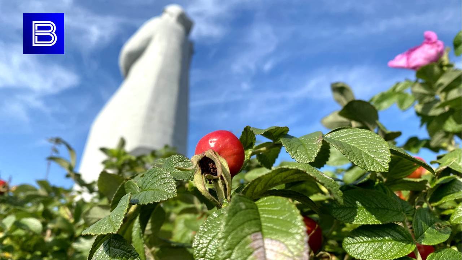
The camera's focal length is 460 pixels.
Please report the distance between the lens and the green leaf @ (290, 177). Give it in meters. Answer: Roughly 0.217 m from the viewpoint.
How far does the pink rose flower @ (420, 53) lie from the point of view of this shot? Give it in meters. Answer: Maybe 0.477 m.
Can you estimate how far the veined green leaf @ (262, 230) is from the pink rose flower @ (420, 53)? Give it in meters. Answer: ~0.359 m
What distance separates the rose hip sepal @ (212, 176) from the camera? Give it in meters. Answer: Maybe 0.218 m.
